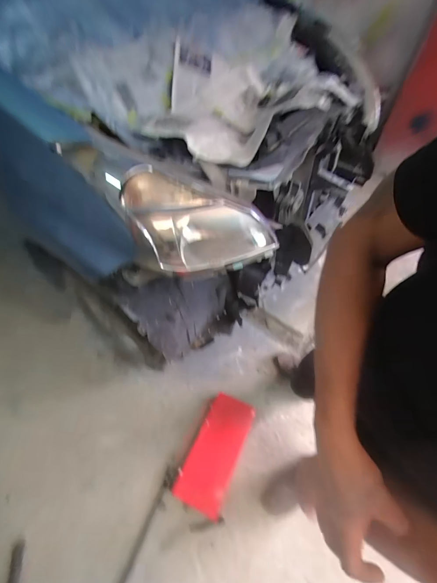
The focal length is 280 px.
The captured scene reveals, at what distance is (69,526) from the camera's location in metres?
1.01

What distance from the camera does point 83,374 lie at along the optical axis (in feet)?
4.68

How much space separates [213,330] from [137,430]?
52.7 cm

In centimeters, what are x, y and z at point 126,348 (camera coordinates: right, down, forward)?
(-43.3, 26.9, 132.4)

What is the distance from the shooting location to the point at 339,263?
360 mm

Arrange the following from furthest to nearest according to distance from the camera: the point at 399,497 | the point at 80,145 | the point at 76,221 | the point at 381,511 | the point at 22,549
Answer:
1. the point at 22,549
2. the point at 76,221
3. the point at 80,145
4. the point at 399,497
5. the point at 381,511

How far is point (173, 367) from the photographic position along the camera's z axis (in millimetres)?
1310

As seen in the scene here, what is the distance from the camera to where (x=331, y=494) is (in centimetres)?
31.8

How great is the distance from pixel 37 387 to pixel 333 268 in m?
1.48

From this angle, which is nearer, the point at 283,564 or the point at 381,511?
the point at 381,511

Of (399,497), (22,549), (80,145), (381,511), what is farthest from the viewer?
(22,549)

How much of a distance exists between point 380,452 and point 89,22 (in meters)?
1.21

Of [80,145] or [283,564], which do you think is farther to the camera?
[283,564]

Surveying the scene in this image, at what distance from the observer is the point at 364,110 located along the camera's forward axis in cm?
106.3

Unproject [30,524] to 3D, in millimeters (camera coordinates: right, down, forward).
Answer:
(-669, 828, 1003)

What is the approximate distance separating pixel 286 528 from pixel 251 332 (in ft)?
2.56

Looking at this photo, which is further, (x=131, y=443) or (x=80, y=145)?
(x=131, y=443)

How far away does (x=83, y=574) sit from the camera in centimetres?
93.7

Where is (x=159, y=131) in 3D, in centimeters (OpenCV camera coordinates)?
(-15.4, -41.5, 73.2)

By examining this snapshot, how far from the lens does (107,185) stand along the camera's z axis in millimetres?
588

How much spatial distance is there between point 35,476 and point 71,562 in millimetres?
330

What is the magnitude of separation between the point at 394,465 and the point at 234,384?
96.3cm

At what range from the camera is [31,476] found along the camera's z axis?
1107 millimetres
